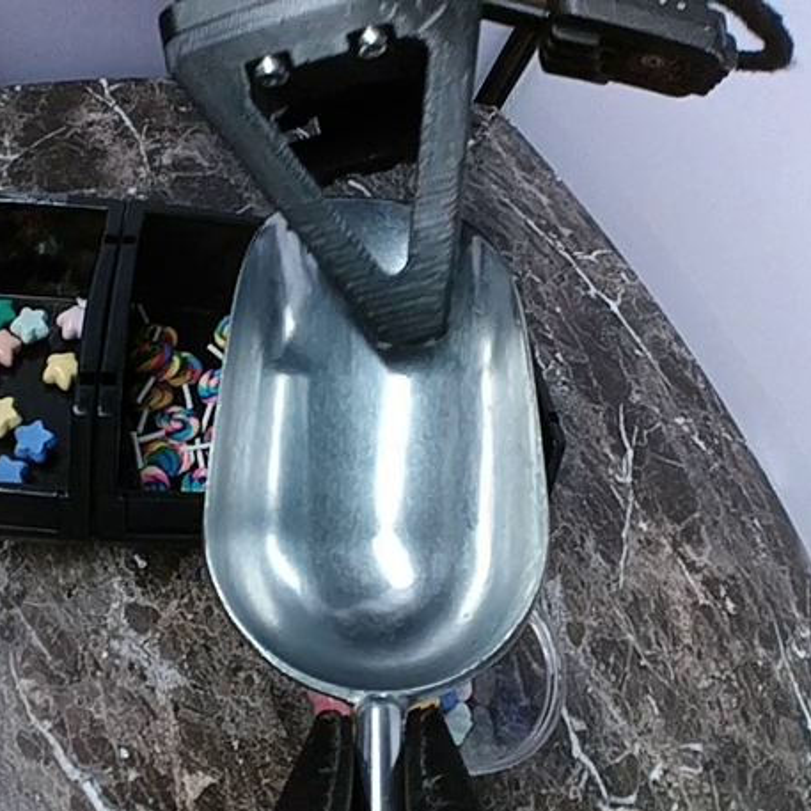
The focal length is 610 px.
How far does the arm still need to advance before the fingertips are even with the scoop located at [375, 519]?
Roughly 0.043m.
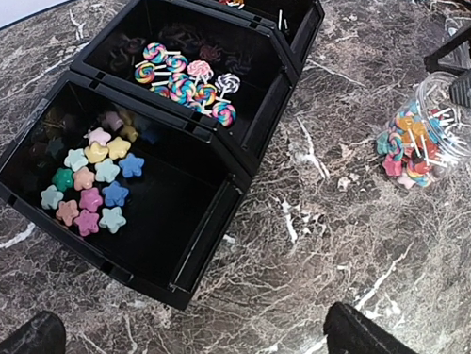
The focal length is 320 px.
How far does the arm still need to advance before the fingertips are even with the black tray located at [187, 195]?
Roughly 0.189m.
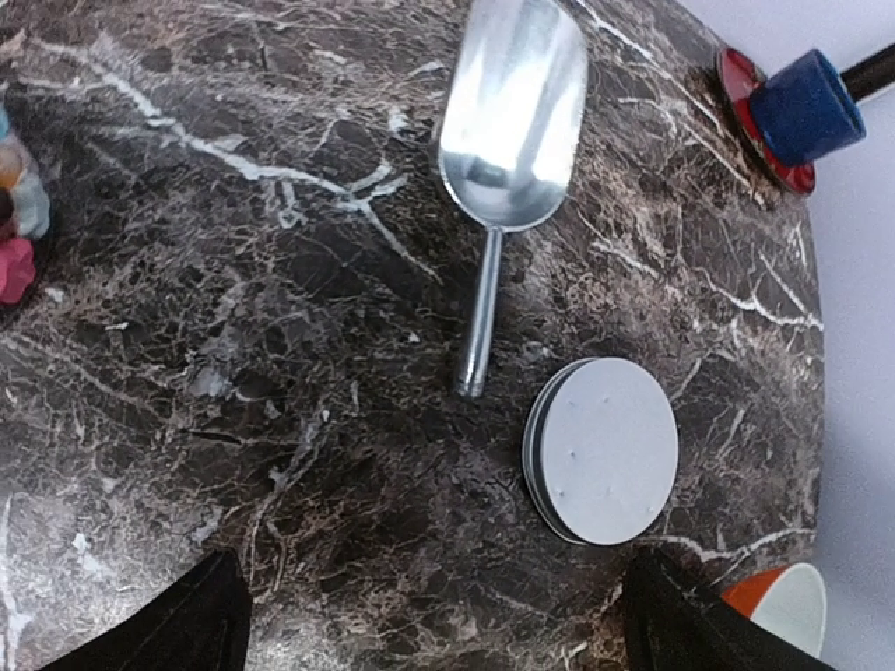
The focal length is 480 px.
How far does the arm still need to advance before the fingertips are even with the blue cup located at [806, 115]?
Roughly 0.272m.
